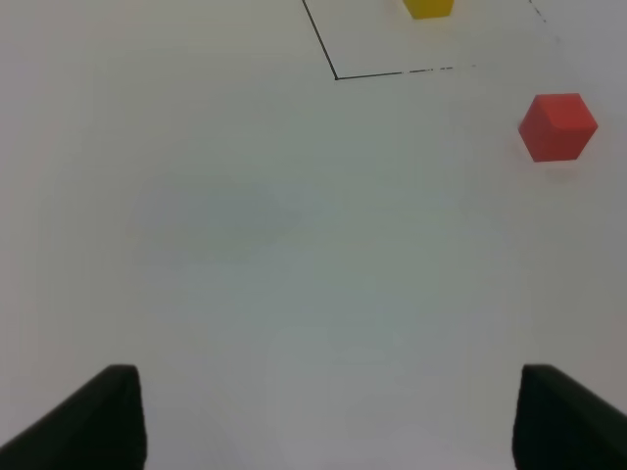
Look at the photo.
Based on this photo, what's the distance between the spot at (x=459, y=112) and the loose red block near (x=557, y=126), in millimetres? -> 90 millimetres
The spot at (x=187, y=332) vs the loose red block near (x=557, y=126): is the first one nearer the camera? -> yes
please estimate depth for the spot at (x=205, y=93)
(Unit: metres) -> 0.502 metres
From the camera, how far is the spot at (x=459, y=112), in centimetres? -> 51.4 centimetres
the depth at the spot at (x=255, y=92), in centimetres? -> 50.8 centimetres
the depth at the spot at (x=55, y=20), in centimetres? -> 54.6 centimetres
